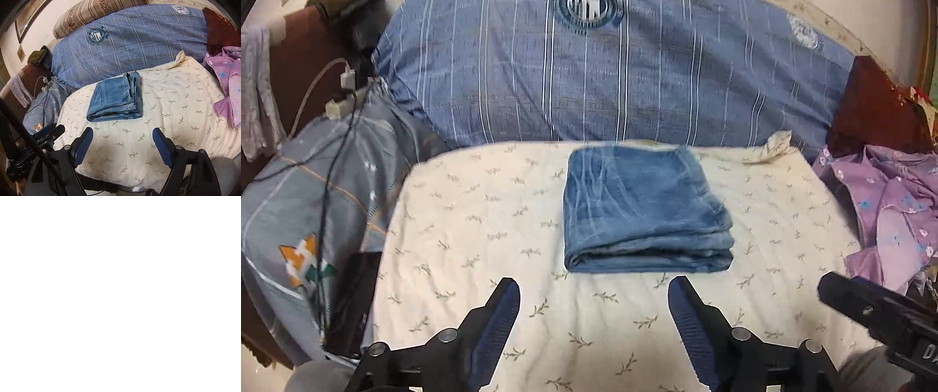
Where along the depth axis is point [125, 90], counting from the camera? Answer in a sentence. It's about 31.6 cm away.
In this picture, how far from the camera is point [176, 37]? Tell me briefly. About 35.7 cm from the camera.
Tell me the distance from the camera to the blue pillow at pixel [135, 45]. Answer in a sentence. Its depth is about 46.2 cm.
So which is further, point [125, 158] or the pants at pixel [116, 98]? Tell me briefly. The pants at pixel [116, 98], I'd say.
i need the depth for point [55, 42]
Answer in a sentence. The depth is 70.2 cm.
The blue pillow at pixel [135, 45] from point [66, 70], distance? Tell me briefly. Just about 55.8 cm.
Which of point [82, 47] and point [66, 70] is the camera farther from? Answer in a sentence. Point [66, 70] is more distant.
